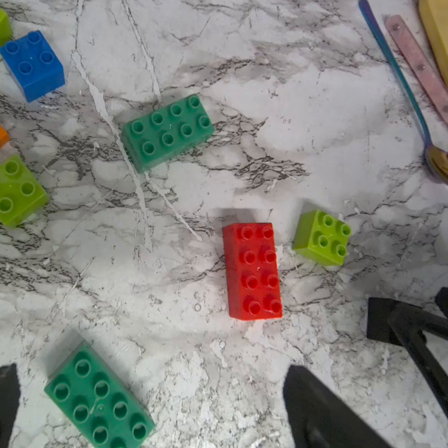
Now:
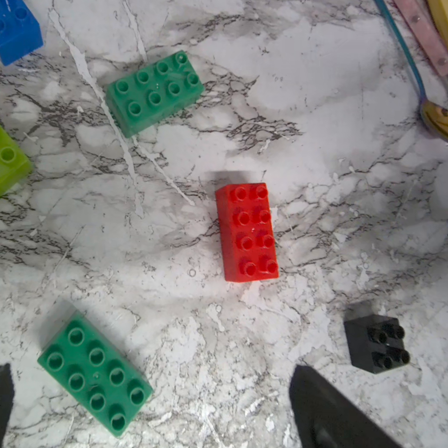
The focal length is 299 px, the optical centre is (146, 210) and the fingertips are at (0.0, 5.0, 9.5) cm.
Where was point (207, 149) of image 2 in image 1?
[215, 186]
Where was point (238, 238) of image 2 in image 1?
[243, 276]
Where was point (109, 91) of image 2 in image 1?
[124, 130]
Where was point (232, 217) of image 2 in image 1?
[238, 255]
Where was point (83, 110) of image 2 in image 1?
[99, 146]
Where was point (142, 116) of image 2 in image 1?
[155, 155]
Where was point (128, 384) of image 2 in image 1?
[131, 418]
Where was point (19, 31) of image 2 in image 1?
[44, 73]
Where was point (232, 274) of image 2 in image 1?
[236, 311]
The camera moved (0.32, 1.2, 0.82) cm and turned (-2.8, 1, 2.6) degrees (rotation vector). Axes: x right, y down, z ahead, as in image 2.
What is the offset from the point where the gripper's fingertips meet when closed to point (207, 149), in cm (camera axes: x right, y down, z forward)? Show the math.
In image 1: (215, 186)
Lens distortion: small, but non-square pixels can throw off triangulation
Depth ≈ 22.6 cm
Right of the camera ≈ 4.6 cm
Down from the camera ≈ -4.3 cm
From the fingertips = (right, down, depth) - fingertips = (4.6, -4.3, 22.6) - (0.0, 5.0, 9.5) = (4.6, -9.3, 13.1) cm
If I closed now, would that point be between the fingertips? no
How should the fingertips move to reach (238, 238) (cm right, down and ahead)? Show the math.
In image 1: (243, 276)
Lens distortion: small, but non-square pixels can throw off triangulation
Depth ≈ 19.9 cm
Right of the camera ≈ 6.1 cm
Down from the camera ≈ 1.7 cm
From the fingertips = (right, down, depth) - fingertips = (6.1, 1.7, 19.9) - (0.0, 5.0, 9.5) = (6.1, -3.3, 10.4) cm
If I closed now, would that point be between the fingertips? no
